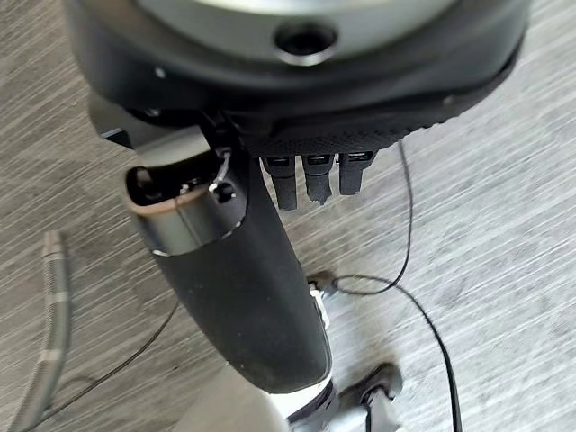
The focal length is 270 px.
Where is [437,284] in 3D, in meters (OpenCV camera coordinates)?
(0.323, 0.126, 0.581)

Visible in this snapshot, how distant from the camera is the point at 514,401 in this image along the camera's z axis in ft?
1.868

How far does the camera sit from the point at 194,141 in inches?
2.56

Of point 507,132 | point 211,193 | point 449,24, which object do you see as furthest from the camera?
point 507,132

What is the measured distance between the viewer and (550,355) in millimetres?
562

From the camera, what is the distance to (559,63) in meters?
0.537

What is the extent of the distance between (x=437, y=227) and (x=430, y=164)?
0.440 feet

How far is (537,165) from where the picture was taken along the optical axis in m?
0.551

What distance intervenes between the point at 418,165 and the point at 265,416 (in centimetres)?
55.0

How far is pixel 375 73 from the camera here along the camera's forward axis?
47 millimetres

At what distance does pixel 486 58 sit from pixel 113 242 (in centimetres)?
72.5

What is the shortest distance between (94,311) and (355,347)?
1.978ft

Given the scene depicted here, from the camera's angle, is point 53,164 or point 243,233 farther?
point 53,164

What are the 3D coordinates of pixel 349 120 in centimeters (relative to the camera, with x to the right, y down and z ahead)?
(1.4, -2.4, 6.0)

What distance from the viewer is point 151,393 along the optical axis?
2.047 ft

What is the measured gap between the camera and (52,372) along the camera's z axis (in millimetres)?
565

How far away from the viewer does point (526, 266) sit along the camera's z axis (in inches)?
22.21

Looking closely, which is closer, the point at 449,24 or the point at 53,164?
the point at 449,24

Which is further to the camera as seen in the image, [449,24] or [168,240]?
[168,240]

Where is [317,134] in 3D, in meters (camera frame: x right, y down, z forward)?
(0.007, -0.023, 0.067)

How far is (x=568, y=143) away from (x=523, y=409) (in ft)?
1.848

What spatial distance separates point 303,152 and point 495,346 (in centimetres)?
71.8

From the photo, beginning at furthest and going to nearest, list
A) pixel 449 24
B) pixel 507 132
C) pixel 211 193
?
pixel 507 132 → pixel 211 193 → pixel 449 24
